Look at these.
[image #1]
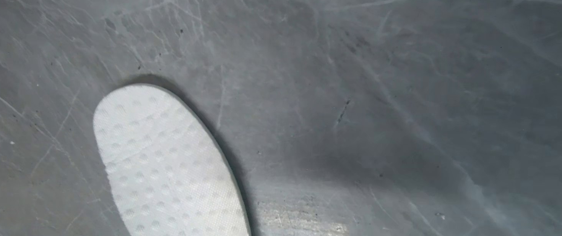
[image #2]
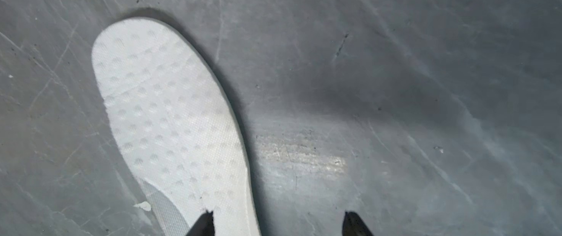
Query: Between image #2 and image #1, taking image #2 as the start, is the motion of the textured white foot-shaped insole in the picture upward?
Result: No.
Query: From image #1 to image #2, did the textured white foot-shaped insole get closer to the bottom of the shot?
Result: No.
